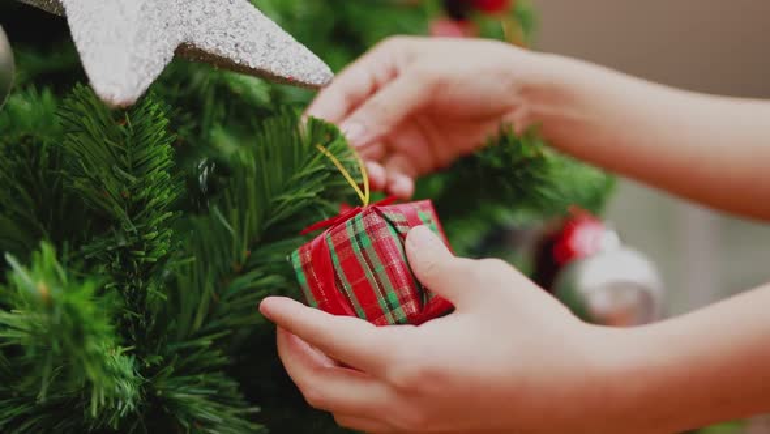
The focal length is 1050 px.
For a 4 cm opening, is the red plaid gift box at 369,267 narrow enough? no
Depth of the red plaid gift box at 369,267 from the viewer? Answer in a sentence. The red plaid gift box at 369,267 has a depth from the camera of 0.393 m.
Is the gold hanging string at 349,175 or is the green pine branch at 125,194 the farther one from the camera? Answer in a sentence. Of the two, the gold hanging string at 349,175 and the green pine branch at 125,194, the farther is the gold hanging string.
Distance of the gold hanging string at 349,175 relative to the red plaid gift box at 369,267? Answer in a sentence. The direct distance between the red plaid gift box at 369,267 and the gold hanging string at 349,175 works out to 0.053 m.
